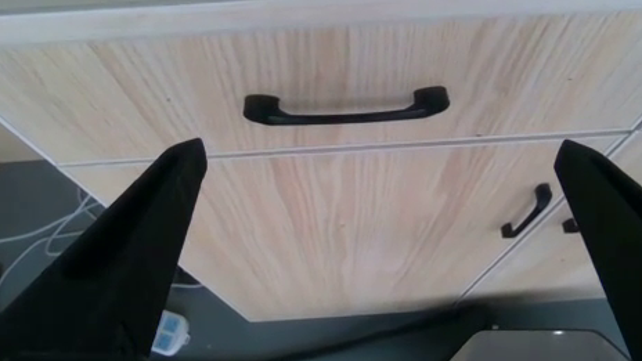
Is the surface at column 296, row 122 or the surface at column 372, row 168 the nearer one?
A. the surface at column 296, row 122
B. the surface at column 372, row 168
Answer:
A.
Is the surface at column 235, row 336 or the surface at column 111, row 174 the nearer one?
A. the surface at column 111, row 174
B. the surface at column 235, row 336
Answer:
A.
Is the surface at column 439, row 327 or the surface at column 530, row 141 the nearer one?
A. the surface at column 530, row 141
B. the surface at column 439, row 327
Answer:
A.
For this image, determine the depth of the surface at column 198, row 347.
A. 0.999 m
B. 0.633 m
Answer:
A.
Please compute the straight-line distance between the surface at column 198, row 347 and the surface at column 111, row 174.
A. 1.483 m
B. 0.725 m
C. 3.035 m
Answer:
B.
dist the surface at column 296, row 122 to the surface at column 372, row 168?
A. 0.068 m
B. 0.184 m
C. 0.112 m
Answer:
C.
